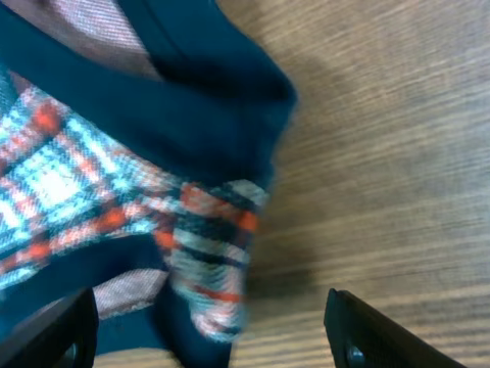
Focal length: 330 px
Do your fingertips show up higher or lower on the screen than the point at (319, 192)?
Lower

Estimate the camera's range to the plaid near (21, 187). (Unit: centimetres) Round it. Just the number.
12

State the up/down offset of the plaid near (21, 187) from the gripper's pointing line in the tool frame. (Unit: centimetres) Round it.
2 up

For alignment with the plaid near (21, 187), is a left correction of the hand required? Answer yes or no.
Yes

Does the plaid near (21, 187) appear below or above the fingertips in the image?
Above

